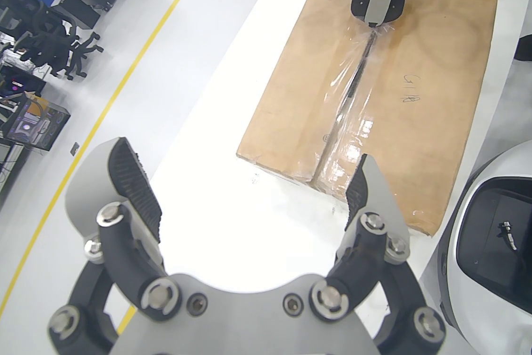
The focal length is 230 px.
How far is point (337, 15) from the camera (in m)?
0.321
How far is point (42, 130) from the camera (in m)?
2.328
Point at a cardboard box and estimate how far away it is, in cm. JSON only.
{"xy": [410, 111], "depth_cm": 23.8}
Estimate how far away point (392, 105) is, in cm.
24.8
